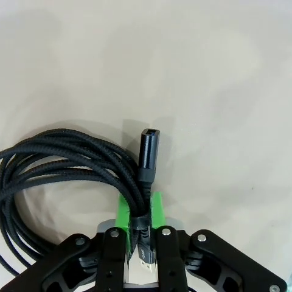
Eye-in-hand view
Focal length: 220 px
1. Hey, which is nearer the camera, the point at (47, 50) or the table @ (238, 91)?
point at (47, 50)
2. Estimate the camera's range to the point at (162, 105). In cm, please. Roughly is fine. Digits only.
15
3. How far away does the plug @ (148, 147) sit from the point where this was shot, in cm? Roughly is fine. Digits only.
13
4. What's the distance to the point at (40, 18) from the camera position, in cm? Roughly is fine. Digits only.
11
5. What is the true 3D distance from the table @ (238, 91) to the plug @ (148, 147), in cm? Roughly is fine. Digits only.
8
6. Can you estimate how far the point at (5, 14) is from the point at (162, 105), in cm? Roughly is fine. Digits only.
13
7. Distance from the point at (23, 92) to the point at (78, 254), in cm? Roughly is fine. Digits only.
11
